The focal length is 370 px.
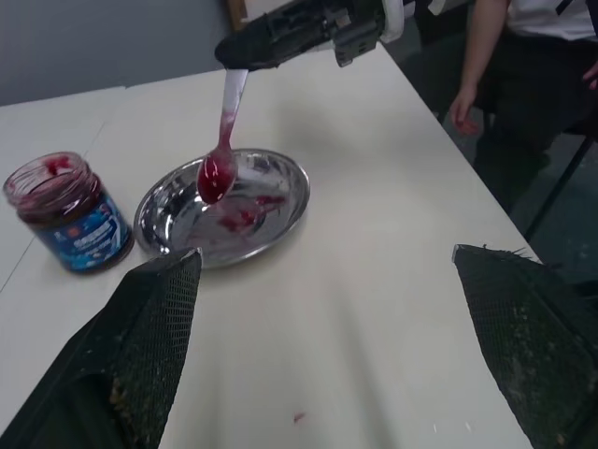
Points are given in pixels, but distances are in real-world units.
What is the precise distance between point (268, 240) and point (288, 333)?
0.216 ft

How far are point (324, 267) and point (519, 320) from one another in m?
0.186

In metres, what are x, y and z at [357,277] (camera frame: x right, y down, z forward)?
(0.039, 0.031, 0.247)

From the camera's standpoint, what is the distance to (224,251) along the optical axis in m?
0.272

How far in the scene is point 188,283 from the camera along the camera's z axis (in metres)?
0.090

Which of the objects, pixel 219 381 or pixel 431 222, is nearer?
pixel 219 381

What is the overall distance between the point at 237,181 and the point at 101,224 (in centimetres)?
11.3

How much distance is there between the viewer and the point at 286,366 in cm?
20.9

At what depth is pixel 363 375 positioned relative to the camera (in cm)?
19.9

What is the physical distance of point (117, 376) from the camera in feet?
0.188

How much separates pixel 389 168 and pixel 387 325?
15.8 cm

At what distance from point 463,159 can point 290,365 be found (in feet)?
0.768

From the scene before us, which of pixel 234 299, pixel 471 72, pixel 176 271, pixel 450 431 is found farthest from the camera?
pixel 471 72

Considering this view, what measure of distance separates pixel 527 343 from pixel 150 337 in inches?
2.81

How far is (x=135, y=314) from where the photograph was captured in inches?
2.54

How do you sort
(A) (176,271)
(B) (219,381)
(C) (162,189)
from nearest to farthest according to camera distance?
1. (A) (176,271)
2. (B) (219,381)
3. (C) (162,189)

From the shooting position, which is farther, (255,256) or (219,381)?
(255,256)

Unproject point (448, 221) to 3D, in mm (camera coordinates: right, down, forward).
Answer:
(110, -7, 273)

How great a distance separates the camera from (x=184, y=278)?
0.086m

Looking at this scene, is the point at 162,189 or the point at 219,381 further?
the point at 162,189

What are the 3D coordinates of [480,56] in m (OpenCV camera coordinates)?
(0.440, -0.422, 0.885)

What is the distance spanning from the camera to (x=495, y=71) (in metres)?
0.892

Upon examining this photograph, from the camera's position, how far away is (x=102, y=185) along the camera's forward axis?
27.1cm
